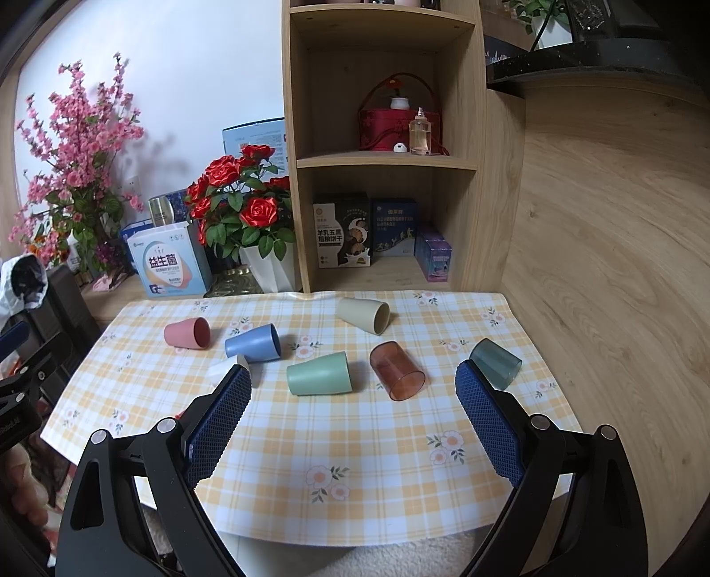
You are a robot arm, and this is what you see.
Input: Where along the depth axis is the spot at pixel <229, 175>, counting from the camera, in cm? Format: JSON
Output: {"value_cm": 47.1}
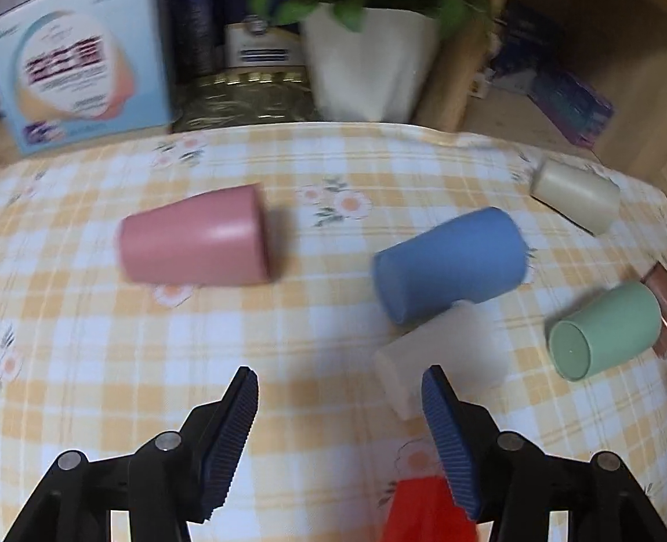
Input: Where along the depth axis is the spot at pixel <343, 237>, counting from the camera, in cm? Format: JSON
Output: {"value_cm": 30.4}
